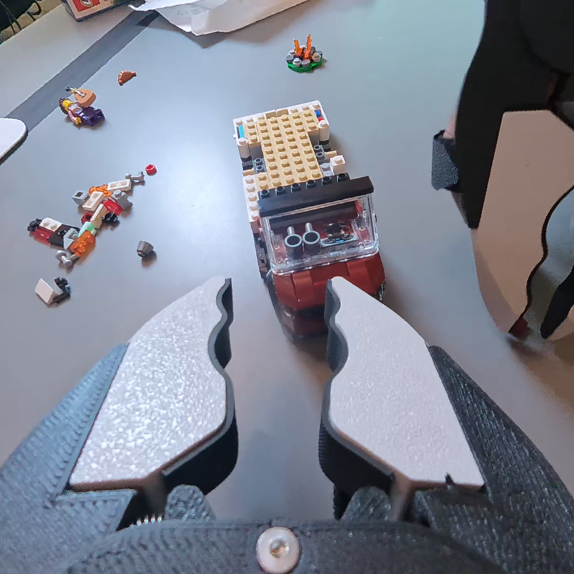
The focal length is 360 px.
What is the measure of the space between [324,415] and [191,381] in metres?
0.031

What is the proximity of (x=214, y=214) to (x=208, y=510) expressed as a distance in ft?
0.678

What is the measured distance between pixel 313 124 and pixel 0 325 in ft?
0.764

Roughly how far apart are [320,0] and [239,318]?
40.7 cm

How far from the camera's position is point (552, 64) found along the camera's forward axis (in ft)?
0.363

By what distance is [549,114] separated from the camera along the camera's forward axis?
0.118 metres

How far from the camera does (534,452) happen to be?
67 millimetres

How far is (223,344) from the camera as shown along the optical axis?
10.1 centimetres

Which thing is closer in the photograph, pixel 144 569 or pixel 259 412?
pixel 144 569

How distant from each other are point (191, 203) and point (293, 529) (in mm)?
230

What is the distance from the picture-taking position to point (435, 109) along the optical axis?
27.7cm

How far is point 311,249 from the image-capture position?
0.156 m

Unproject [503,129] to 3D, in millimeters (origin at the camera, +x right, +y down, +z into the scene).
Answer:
(72, -52, 124)

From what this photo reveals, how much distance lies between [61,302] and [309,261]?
0.157 meters

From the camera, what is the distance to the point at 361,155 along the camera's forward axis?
25.6cm

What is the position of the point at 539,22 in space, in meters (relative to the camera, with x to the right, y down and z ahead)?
(0.072, -0.075, 0.107)

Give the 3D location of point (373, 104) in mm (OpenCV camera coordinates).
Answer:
(67, -141, 289)

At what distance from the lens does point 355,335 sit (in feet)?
0.318

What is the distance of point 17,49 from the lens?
1.471ft
